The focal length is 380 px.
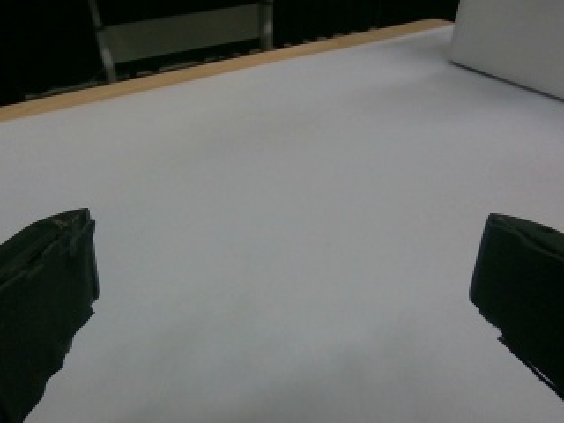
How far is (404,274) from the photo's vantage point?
211 millimetres

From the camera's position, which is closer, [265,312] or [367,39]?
[265,312]

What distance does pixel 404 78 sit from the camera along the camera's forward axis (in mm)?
428

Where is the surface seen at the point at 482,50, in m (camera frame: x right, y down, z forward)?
(0.210, -0.171, 0.422)

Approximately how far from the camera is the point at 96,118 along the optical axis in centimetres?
34.8

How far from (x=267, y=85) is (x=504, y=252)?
36.2cm

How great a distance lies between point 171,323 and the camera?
0.594 feet

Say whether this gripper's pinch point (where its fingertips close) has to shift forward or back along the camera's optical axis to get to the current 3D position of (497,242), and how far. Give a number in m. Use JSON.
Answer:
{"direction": "back", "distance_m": 0.027}

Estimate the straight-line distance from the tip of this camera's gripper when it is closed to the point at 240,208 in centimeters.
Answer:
13.9

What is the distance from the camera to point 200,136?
32.4cm

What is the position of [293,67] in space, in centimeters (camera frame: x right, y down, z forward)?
(1.2, -16.9, 45.3)

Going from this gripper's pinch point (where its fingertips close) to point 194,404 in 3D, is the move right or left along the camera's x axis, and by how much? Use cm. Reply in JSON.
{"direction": "left", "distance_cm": 3.5}

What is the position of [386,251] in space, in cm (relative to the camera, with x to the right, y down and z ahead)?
(5.9, 2.3, 22.4)

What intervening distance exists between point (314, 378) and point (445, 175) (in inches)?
7.30

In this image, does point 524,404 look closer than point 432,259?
Yes

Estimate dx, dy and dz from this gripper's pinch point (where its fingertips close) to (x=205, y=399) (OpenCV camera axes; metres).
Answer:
(-0.031, 0.070, 0.041)

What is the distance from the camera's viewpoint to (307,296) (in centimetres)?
19.7

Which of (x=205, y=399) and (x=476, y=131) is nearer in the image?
(x=205, y=399)

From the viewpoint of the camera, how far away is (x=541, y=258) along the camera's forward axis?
0.08 meters

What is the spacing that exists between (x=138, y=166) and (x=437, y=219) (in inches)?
8.45

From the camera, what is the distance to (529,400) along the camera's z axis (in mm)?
162

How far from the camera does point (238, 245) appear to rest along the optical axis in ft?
0.73

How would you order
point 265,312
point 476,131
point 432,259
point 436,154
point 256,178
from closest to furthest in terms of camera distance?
point 265,312 → point 432,259 → point 256,178 → point 436,154 → point 476,131

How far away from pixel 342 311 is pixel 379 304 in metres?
0.02

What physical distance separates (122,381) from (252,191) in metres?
0.15

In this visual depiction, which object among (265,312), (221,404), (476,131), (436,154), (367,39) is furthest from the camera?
(367,39)

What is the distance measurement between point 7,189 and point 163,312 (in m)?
0.17
